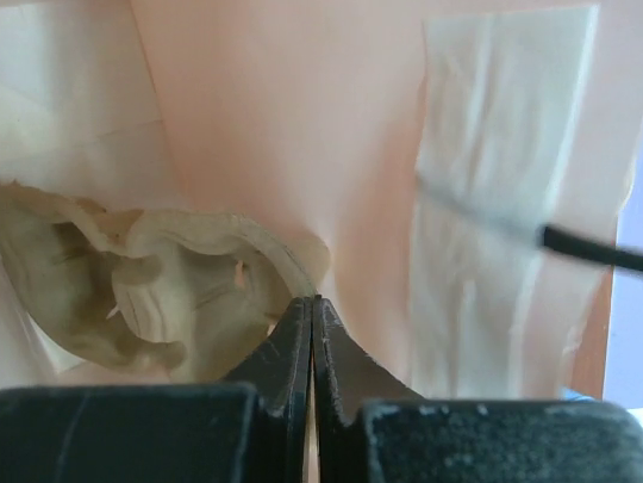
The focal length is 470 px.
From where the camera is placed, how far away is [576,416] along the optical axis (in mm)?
32

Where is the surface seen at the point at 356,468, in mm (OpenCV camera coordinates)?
(3, 19, 39)

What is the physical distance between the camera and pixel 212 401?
0.033 m

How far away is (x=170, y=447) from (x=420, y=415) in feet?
0.056

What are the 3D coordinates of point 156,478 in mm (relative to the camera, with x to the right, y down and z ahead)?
(-11, 15, 29)

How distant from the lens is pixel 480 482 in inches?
1.16

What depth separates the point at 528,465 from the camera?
0.099ft

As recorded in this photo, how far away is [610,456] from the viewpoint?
0.031 meters

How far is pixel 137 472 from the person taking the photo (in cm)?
3.0

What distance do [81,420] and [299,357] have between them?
0.202ft

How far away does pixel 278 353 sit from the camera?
9.3cm

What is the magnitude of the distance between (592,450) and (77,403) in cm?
3.5

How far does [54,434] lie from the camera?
0.102 feet

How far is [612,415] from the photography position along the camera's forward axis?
33 mm

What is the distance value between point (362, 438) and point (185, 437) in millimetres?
13

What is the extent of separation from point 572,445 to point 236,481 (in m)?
0.023

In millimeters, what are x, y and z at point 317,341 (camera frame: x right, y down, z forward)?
(-1, 22, 102)
